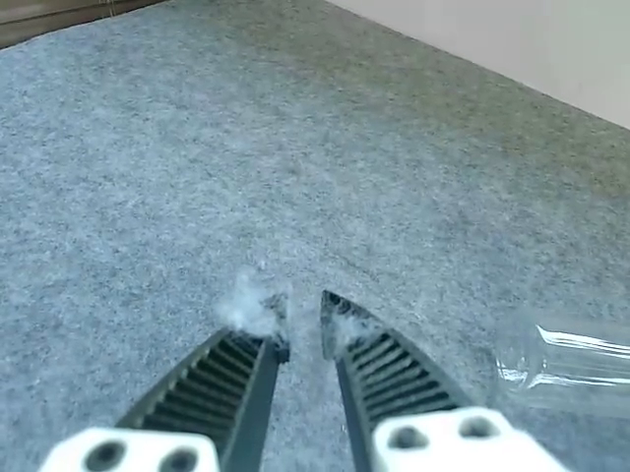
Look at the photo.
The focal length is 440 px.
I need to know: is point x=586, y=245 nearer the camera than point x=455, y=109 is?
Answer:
yes
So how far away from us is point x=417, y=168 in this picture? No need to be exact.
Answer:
0.32 m
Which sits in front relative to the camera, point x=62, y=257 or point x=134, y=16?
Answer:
point x=62, y=257
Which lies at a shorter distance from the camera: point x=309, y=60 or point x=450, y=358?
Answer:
point x=450, y=358
